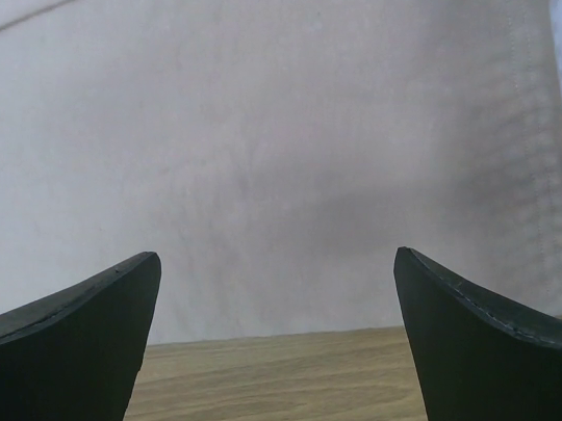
Q1. how far away is the spot at pixel (x=185, y=291) from the camera in this shot
Tell me briefly.
A1. The scene depth at the spot at pixel (x=185, y=291) is 0.257m.

Q2. which one closer to camera, the spot at pixel (x=186, y=94) or the spot at pixel (x=496, y=376)? Answer in a sentence.
A2. From the camera's viewpoint, the closer of the spot at pixel (x=186, y=94) and the spot at pixel (x=496, y=376) is the spot at pixel (x=496, y=376).

Q3. Is the spot at pixel (x=21, y=284) less than 0.6m away from where the picture was taken? Reply YES or NO.
A3. YES.

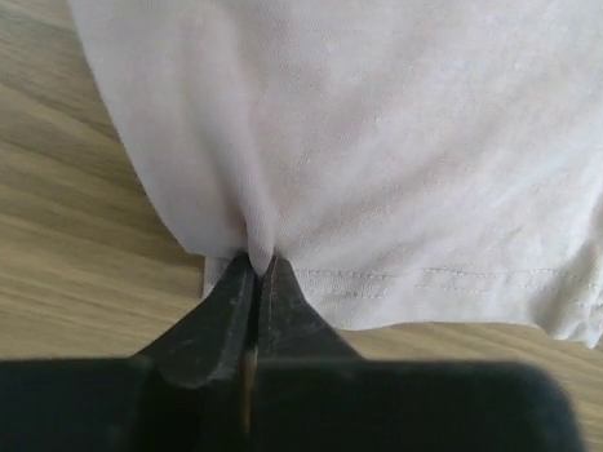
Q4. how far away is the spot at pixel (x=373, y=151) from the camera in this shot
Tell me briefly.
A4. The scene depth at the spot at pixel (x=373, y=151) is 0.132m.

Q5. which one closer to camera, the spot at pixel (x=546, y=296) or the spot at pixel (x=590, y=350)? Answer in a sentence.
A5. From the camera's viewpoint, the closer of the spot at pixel (x=546, y=296) and the spot at pixel (x=590, y=350) is the spot at pixel (x=546, y=296).

Q6. Is the spot at pixel (x=32, y=92) less than 0.05m away from where the picture was taken? Reply YES or NO.
A6. NO.

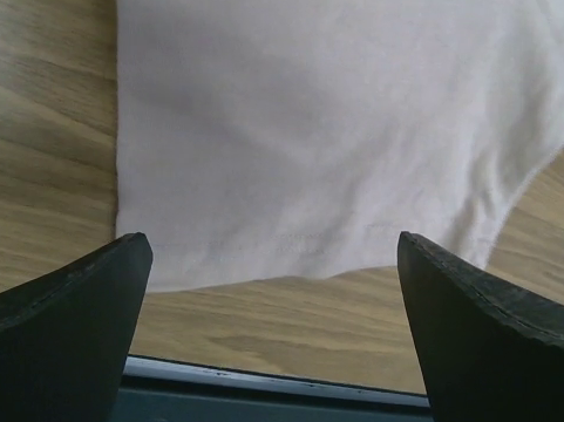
Q7. how far away is the spot at pixel (x=453, y=53) from the camera in this shot
Tell me briefly.
A7. The scene depth at the spot at pixel (x=453, y=53) is 0.175m.

Q8. which one closer to camera, the spot at pixel (x=136, y=315) or the spot at pixel (x=380, y=40)? Answer in a sentence.
A8. From the camera's viewpoint, the closer of the spot at pixel (x=136, y=315) and the spot at pixel (x=380, y=40) is the spot at pixel (x=136, y=315).

Q9. Is the spot at pixel (x=332, y=150) less than 0.1m away from where the picture was taken? Reply YES or NO.
A9. NO.

